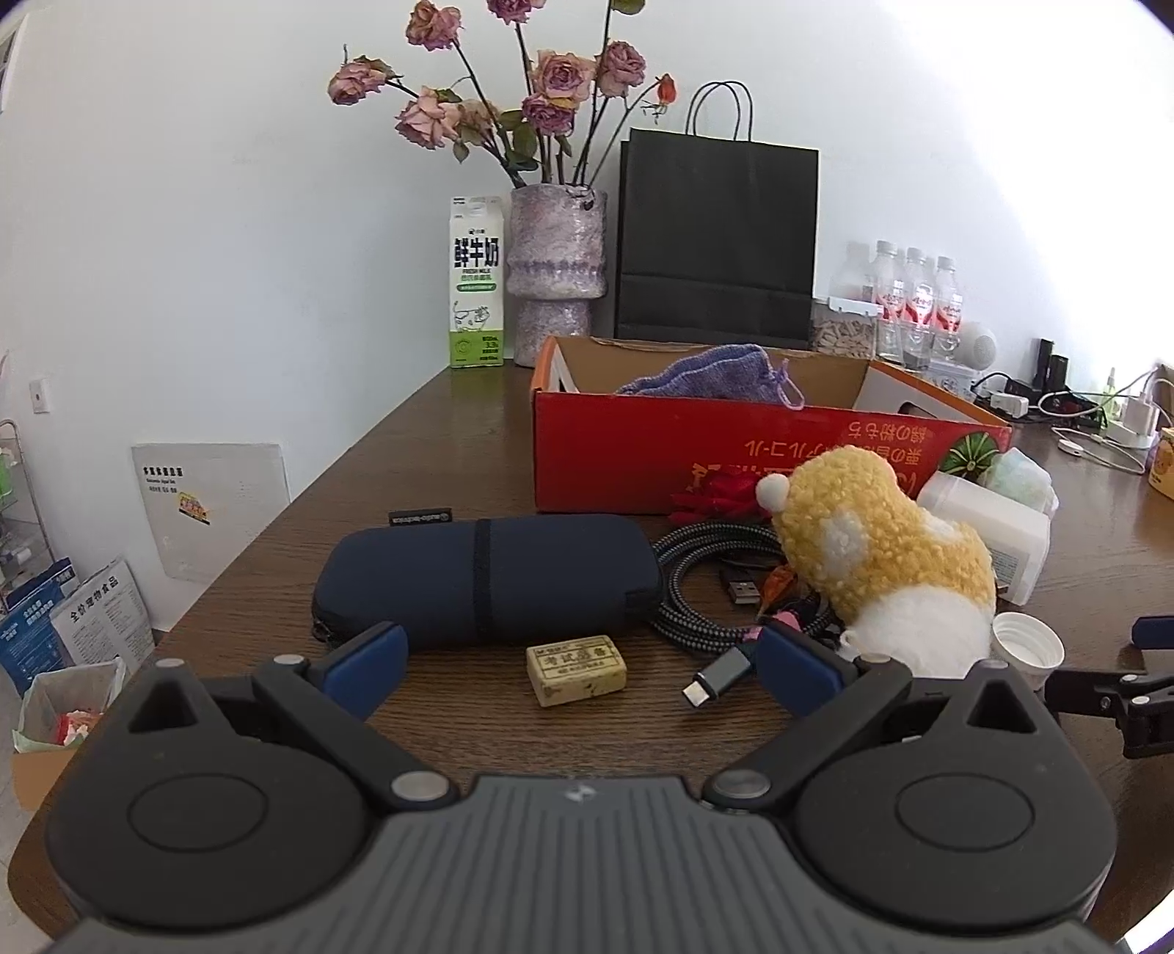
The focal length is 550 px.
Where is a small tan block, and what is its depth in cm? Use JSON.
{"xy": [576, 670], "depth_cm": 18.3}
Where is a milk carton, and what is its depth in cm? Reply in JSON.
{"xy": [478, 282], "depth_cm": 67.6}
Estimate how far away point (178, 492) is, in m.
0.913
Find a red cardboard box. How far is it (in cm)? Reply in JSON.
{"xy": [734, 455], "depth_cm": 29.9}
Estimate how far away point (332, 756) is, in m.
0.064
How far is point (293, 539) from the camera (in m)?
0.282
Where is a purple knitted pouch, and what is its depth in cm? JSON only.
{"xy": [703, 375], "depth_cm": 27.4}
